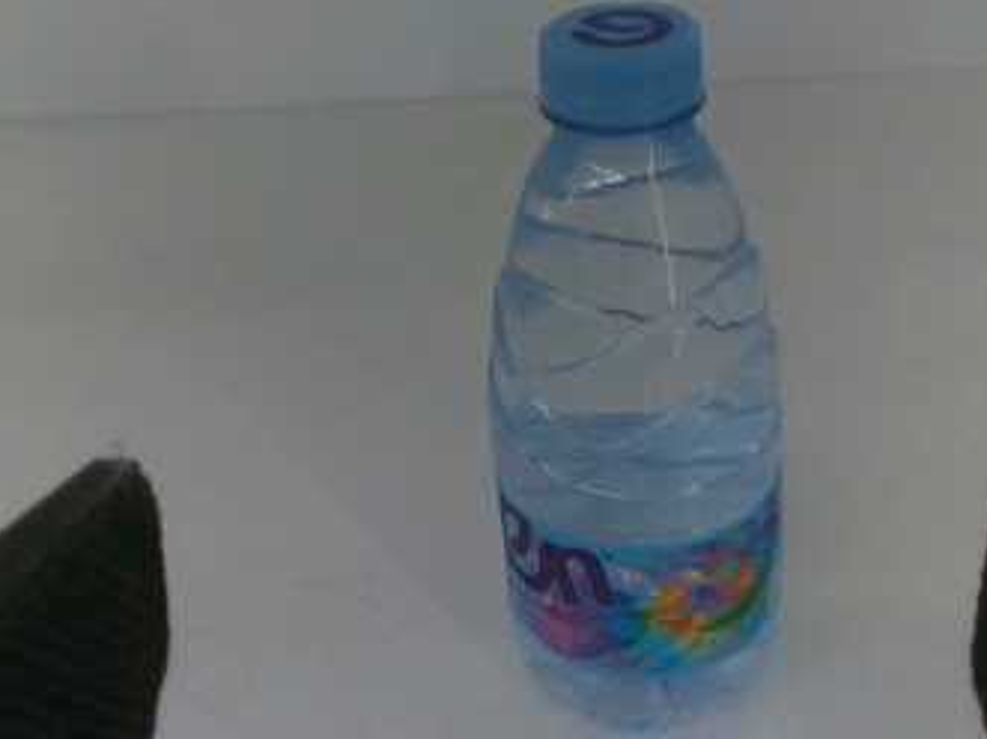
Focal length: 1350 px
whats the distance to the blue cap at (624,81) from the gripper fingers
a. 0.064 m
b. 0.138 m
b
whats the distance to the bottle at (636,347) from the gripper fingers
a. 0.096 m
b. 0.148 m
b
